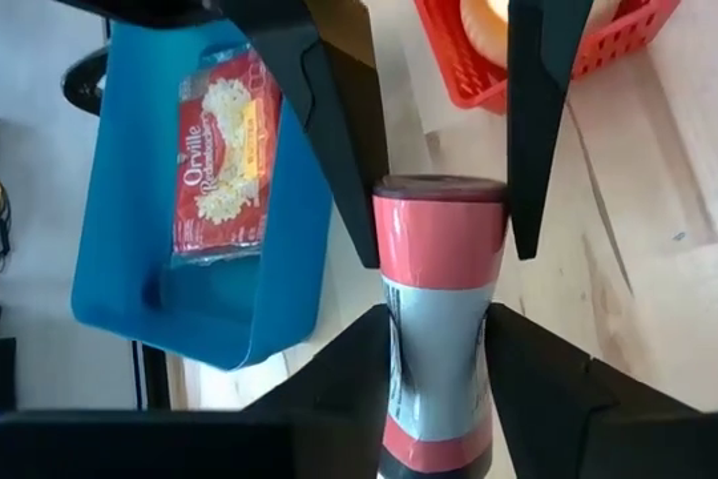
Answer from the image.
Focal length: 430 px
Prompt: What is the fingertip distance to the pink-and-white cylindrical tube @ 440,213 in m? Return JSON.
Response: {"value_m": 0.039}

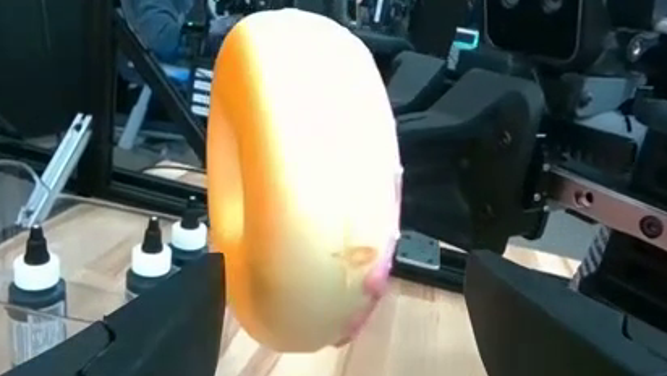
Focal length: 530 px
Prompt: What is the fingertip distance to the donut-shaped bagel @ 301,132 in m? Return JSON.
Response: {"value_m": 0.033}

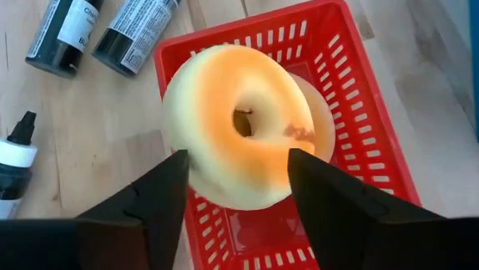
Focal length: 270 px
Prompt: What is the fingertip distance to the white cap @ 12,154 in m? Return JSON.
Response: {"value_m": 0.181}

